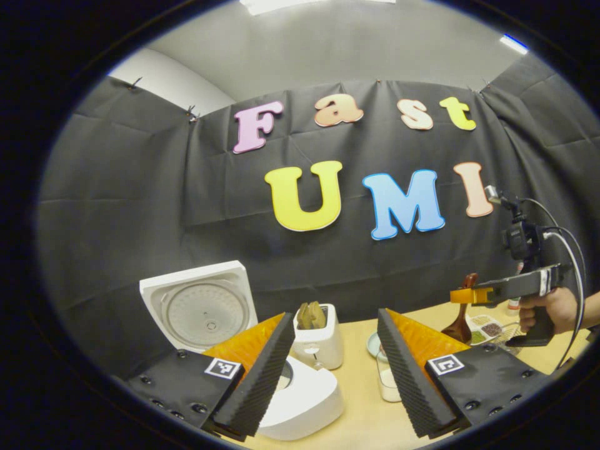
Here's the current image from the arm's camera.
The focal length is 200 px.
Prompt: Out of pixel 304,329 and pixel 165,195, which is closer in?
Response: pixel 304,329

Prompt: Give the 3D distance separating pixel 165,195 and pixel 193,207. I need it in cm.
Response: 18.4 centimetres

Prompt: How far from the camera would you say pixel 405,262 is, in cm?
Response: 76.9 centimetres

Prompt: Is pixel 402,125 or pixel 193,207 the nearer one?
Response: pixel 402,125

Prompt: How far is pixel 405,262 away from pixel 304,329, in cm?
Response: 54.3 centimetres

